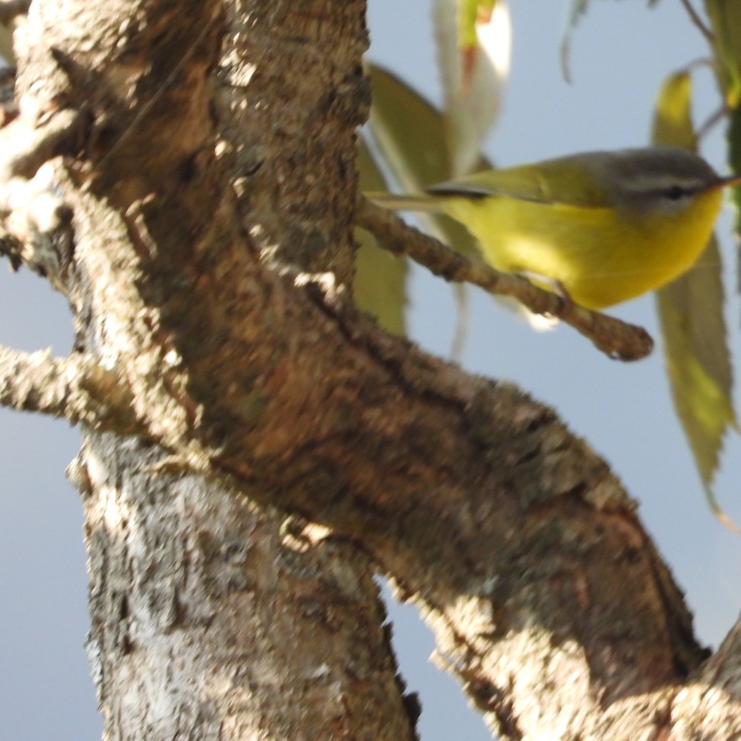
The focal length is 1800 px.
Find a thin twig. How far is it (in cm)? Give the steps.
Position in the image: (503, 284)
Edges: (357, 215), (649, 350)
Size in pixels = √((649 − 357)² + (350 − 215)²) = 322 px
Physical size ≈ 7.0 cm
Distance = focal length × physical size ÷ size in pixels = 1800 × 7.0 ÷ 322 = 39.1 cm
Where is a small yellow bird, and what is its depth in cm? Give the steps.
Position in the image: (585, 218)
Edges: (367, 195), (714, 218)
Size in pixels = √((714 − 367)² + (218 − 195)²) = 348 px
Physical size ≈ 9.7 cm
Distance = focal length × physical size ÷ size in pixels = 1800 × 9.7 ÷ 348 = 50.2 cm
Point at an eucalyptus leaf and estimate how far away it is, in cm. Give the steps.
Position in the image: (694, 316)
Edges: (671, 75), (717, 513)
Size in pixels = √((717 − 671)² + (513 − 75)²) = 440 px
Physical size ≈ 12.2 cm
Distance = focal length × physical size ÷ size in pixels = 1800 × 12.2 ÷ 440 = 49.9 cm
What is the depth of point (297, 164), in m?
0.37
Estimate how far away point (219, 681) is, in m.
0.34
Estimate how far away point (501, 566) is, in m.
0.31
